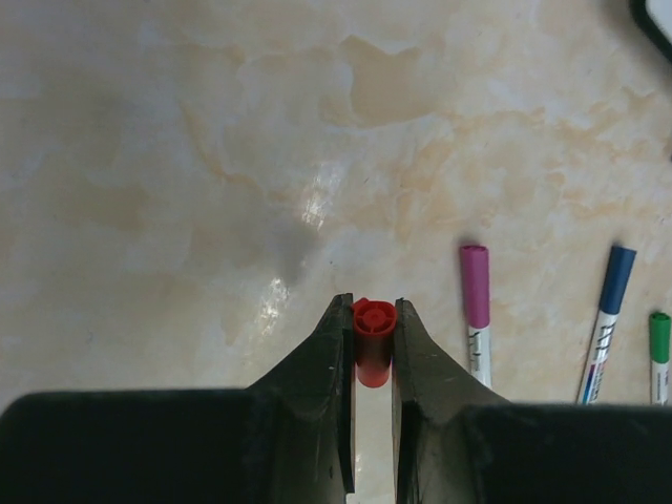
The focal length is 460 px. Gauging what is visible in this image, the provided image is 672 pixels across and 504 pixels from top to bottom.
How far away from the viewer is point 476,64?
0.567 ft

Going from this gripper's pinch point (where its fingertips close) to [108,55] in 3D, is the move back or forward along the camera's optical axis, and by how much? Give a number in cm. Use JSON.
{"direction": "back", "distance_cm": 2.1}

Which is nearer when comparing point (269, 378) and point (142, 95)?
point (269, 378)

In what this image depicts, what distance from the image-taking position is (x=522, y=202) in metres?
0.207

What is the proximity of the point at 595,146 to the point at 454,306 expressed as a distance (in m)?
0.107

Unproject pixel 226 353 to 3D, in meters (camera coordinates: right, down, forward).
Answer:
(-0.040, 0.037, 0.171)

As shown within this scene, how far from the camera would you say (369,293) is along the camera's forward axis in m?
0.188

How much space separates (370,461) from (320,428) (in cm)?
17.1

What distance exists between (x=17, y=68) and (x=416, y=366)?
12.3 cm

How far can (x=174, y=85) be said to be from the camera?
13.6 cm

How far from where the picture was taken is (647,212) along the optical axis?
251 millimetres

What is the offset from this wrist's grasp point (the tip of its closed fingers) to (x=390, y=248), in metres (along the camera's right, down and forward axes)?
(0.010, -0.021, 0.036)

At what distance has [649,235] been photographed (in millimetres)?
260

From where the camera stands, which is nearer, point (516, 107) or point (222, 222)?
point (222, 222)

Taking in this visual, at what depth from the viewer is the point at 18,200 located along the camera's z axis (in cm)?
13.0

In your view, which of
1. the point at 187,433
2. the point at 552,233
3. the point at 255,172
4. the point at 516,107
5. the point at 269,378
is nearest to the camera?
the point at 187,433

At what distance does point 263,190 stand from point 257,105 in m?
0.028

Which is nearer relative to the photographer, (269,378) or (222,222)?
(269,378)

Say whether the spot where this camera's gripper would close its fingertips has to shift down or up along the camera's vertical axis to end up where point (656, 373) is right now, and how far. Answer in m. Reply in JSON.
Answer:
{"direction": "down", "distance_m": 0.069}

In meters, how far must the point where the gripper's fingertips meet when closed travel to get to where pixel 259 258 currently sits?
0.046

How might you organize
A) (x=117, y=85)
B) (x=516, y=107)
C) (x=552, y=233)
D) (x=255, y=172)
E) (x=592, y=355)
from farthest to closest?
(x=592, y=355), (x=552, y=233), (x=516, y=107), (x=255, y=172), (x=117, y=85)

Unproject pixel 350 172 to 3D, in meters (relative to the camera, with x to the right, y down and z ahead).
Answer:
(0.006, -0.029, 0.167)

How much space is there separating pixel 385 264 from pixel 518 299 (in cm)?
8.7

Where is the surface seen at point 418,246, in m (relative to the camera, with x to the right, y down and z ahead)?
(0.035, -0.002, 0.191)

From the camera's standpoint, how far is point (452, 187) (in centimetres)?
18.8

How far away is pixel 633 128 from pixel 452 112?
0.119 m

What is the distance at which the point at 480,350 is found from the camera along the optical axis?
0.708ft
